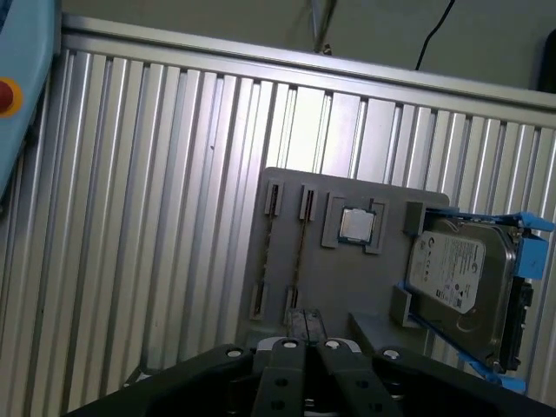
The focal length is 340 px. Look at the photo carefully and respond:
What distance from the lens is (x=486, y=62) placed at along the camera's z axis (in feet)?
2.635

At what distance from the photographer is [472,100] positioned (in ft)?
1.235

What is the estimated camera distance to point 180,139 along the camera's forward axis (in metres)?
0.370

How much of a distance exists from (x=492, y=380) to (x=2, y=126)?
46.1cm

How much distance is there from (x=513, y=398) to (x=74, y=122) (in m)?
0.421

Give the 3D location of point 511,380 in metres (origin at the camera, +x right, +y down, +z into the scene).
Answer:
(0.151, 0.110, 0.221)

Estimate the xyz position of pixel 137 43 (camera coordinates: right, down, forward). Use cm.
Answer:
(-15.2, -18.3, 36.6)

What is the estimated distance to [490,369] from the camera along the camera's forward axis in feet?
0.776

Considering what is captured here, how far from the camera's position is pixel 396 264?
37.4 centimetres

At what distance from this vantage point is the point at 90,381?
0.379m

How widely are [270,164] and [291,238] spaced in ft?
0.272

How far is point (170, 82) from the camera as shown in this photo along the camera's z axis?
367mm

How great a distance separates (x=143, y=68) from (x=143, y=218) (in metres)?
0.163

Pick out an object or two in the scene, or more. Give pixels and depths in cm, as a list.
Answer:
- ram [300, 252]: 36.7 cm
- square chip [355, 224]: 36.0 cm
- grey fixture [365, 287]: 37.5 cm

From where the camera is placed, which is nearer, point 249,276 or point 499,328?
point 499,328

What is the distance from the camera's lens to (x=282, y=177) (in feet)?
1.201

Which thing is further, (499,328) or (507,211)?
(507,211)
